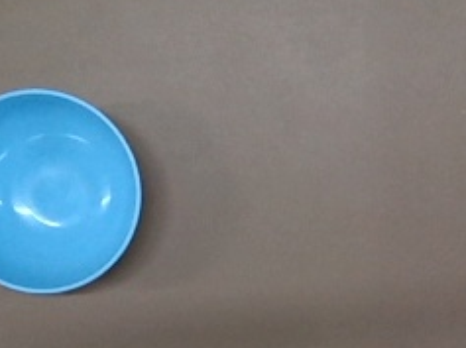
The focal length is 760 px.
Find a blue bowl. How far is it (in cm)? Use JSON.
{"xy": [38, 187], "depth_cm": 53.5}
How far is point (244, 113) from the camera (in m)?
0.545
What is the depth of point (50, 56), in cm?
53.7
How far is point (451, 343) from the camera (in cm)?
56.8
